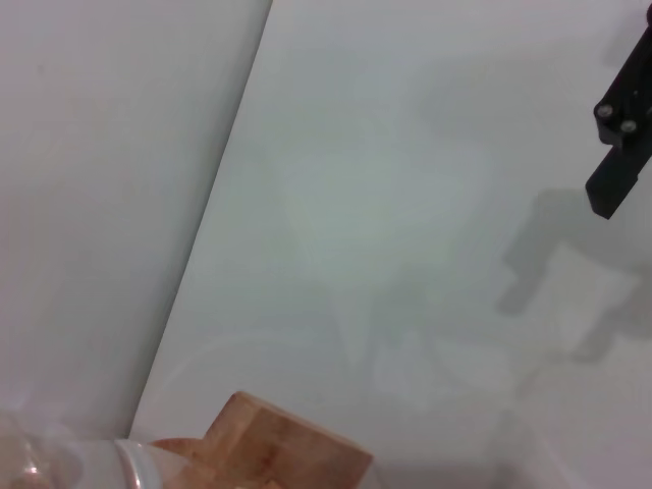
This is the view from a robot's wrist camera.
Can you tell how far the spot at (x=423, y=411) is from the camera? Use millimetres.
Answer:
approximately 344 millimetres
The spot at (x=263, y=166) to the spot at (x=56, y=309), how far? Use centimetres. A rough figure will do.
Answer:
approximately 18 centimetres
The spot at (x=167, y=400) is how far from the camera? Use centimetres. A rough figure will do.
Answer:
approximately 41 centimetres
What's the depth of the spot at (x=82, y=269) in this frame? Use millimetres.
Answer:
approximately 387 millimetres
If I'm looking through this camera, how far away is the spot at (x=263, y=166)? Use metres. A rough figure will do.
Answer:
approximately 0.47 metres
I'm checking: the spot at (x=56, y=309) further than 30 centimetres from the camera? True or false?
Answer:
true
